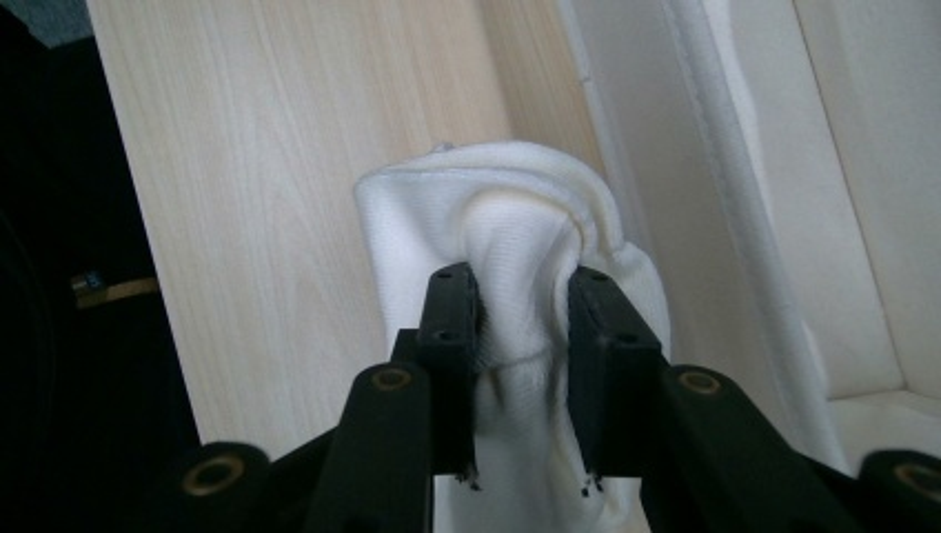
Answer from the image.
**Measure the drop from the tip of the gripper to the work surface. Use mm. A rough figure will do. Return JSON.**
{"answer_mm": 117}

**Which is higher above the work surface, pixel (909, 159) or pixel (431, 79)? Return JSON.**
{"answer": "pixel (909, 159)"}

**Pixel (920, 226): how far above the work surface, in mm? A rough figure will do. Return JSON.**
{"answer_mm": 37}

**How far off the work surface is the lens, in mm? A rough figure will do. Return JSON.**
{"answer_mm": 230}

